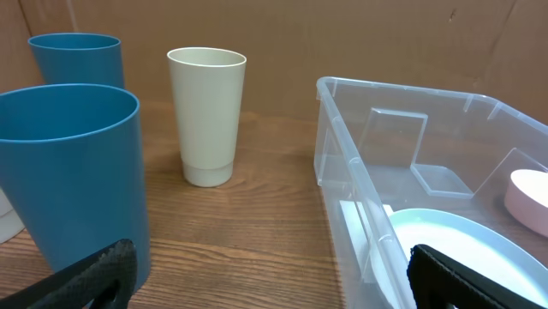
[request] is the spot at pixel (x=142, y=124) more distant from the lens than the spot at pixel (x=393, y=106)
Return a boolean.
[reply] true
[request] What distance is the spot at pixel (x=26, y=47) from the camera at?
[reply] 22.5in
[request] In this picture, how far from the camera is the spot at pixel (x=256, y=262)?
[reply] 11.3in
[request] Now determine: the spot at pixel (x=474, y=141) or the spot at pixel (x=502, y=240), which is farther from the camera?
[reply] the spot at pixel (x=474, y=141)
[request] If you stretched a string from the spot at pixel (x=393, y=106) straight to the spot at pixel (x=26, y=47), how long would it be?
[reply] 28.6in
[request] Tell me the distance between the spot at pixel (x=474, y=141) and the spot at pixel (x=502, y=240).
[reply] 7.3in
